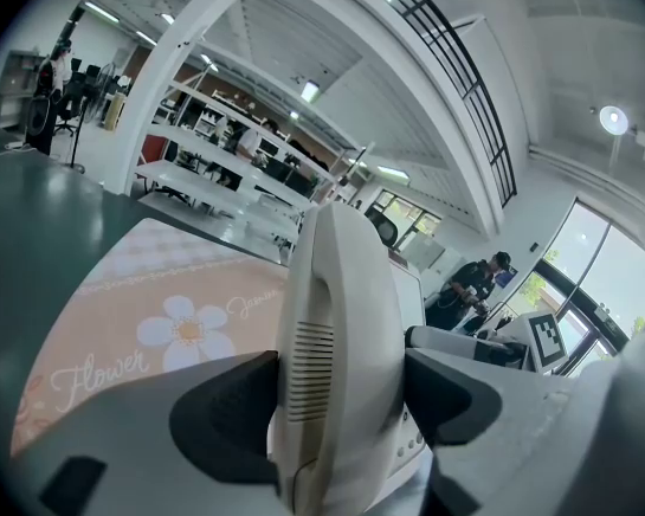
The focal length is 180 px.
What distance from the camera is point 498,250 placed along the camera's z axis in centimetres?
249.9

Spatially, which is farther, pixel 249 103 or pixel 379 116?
pixel 249 103

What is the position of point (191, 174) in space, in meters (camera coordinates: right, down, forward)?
(-1.513, -0.944, 1.732)

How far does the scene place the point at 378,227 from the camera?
1.199 metres

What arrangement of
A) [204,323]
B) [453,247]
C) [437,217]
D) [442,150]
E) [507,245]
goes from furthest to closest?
[437,217] → [453,247] → [507,245] → [442,150] → [204,323]

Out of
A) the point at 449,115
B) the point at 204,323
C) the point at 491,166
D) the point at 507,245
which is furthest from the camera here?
the point at 507,245

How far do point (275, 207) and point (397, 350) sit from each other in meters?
2.523

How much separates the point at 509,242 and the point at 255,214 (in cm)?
429.7

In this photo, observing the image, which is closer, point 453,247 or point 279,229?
point 279,229

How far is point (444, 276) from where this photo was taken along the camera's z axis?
2.995 m

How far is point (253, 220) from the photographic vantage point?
72.79 inches

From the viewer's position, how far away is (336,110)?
10.327ft

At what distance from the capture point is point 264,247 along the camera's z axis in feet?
7.910

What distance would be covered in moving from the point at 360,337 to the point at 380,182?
557.0 centimetres

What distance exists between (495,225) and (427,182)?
5.676 ft

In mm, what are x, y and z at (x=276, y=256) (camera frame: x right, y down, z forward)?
(-624, -24, 2407)

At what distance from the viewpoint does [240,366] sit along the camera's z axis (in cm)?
8.1

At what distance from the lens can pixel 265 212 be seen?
6.910ft

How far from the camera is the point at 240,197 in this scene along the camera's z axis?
2.048 m

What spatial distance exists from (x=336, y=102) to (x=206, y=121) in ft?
13.913

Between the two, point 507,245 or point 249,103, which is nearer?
point 507,245

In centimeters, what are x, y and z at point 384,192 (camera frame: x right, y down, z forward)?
(186.0, -204.0, 511.9)

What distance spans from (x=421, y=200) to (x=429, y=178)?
3.781 feet
